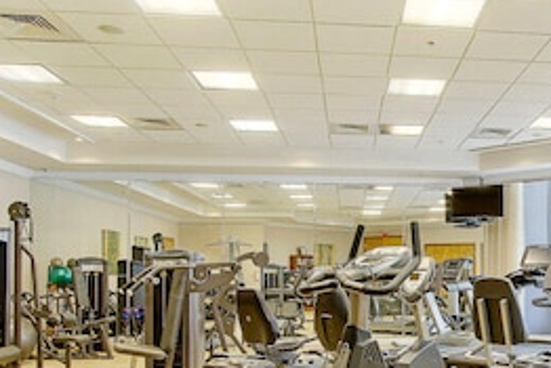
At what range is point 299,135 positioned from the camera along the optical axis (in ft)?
29.7

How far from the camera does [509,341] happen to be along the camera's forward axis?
4.50 metres

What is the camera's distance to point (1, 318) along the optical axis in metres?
8.25

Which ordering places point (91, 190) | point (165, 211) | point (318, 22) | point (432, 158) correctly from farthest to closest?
1. point (165, 211)
2. point (91, 190)
3. point (432, 158)
4. point (318, 22)

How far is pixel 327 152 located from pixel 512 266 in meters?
3.57

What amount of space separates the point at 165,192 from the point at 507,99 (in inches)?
363

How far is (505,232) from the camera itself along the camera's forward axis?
10251mm

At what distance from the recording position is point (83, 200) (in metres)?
12.8

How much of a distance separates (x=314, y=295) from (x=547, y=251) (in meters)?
4.18

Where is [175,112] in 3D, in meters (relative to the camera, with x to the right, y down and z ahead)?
(-1.08, -0.79, 8.16)

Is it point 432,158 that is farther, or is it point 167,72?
point 432,158

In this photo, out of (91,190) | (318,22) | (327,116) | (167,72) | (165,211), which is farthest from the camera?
(165,211)

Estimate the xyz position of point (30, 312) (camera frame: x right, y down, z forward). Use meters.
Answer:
(-2.77, 1.55, 8.35)

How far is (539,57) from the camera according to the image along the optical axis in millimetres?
5436

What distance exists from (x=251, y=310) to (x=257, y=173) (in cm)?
563

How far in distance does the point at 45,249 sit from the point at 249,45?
6.93 metres

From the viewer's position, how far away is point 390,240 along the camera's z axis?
617 inches

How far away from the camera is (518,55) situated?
17.8 ft

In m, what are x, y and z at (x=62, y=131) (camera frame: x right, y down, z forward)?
(-2.76, -0.65, 9.85)

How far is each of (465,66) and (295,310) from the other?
6591 mm

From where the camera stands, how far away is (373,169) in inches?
396

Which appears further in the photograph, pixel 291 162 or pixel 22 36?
pixel 291 162

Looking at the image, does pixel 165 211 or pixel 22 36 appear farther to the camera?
pixel 165 211
